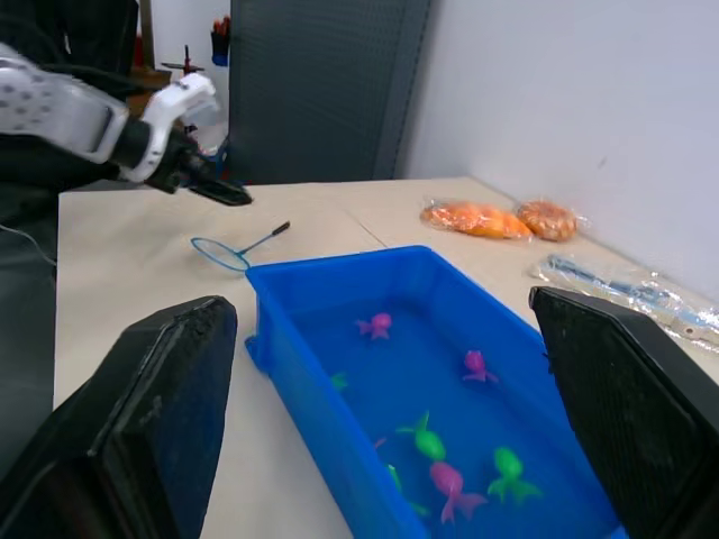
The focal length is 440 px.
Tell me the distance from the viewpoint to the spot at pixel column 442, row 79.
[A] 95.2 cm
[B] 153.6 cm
A
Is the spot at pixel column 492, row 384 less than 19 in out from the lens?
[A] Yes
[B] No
A
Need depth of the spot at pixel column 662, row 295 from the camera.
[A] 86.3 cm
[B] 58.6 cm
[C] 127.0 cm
B
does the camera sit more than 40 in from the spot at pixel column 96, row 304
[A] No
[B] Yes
A
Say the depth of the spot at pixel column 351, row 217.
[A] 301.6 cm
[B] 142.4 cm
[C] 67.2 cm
C
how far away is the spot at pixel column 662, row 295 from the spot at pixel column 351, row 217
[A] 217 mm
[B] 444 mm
B
